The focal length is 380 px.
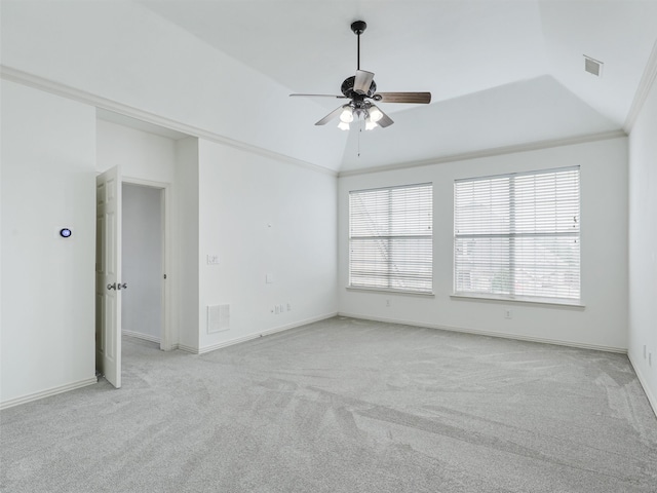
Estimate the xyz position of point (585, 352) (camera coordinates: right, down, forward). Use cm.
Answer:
(316, 131, 466)

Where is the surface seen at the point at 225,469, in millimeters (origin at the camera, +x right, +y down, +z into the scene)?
(-603, 1306, 2217)

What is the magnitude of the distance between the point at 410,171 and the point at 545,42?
2.94 metres

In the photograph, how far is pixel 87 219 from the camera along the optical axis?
11.8ft

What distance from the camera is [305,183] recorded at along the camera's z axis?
20.9 ft

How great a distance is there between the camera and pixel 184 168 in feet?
15.8

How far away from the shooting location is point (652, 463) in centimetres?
229

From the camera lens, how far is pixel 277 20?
10.6 ft

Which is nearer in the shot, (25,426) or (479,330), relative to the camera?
(25,426)

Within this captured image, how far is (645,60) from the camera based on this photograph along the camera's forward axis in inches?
114

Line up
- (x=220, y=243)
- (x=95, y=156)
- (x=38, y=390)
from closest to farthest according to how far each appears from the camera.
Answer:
(x=38, y=390) < (x=95, y=156) < (x=220, y=243)

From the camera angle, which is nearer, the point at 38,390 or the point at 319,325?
the point at 38,390

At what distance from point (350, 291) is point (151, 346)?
3403mm

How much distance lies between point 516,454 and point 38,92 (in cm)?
460

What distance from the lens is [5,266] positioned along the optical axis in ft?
10.1

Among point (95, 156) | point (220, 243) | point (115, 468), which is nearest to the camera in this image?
point (115, 468)

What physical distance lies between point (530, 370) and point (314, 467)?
9.39 ft

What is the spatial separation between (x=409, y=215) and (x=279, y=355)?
128 inches

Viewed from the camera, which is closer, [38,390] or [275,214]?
[38,390]

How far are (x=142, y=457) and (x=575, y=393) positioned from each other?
3.51 meters

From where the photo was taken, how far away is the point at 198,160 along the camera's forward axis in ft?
15.2

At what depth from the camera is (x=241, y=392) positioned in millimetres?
3379

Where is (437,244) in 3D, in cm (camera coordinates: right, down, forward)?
(174, -2, 603)
